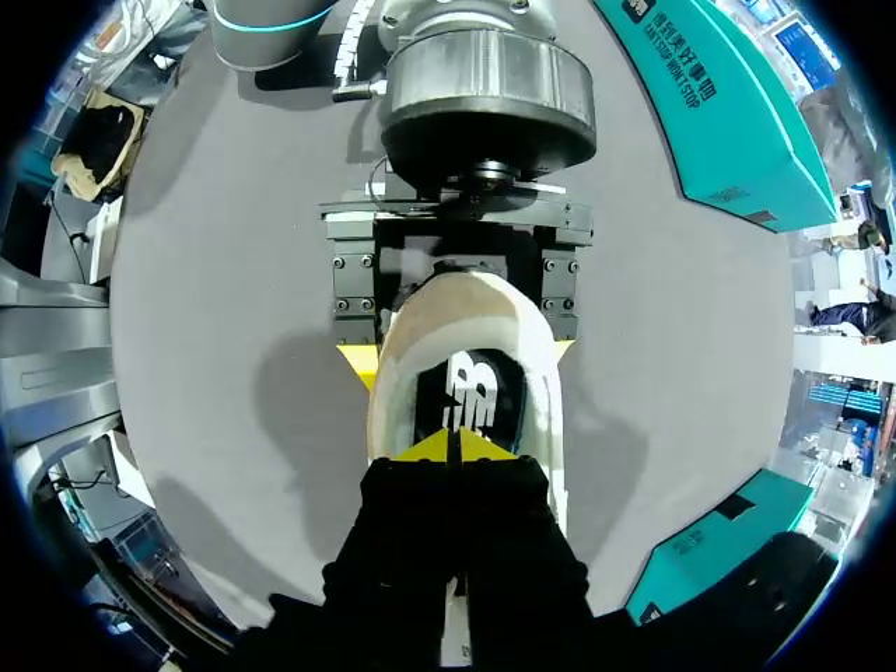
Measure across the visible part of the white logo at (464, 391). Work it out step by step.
True size ≈ 2.6 cm
Edges: (446, 390), (496, 394)
Size in the image = sqrt((496 - 446)^2 + (394 - 390)^2) = 50 px
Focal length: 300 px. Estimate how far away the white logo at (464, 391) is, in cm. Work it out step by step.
Depth = focal length * true size / size in the image = 300 * 2.6 / 50 = 15.6 cm
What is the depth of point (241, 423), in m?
0.176
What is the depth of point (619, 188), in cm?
20.2
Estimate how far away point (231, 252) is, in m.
0.174
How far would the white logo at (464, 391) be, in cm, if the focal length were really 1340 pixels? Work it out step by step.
Depth = focal length * true size / size in the image = 1340 * 2.6 / 50 = 69.7 cm
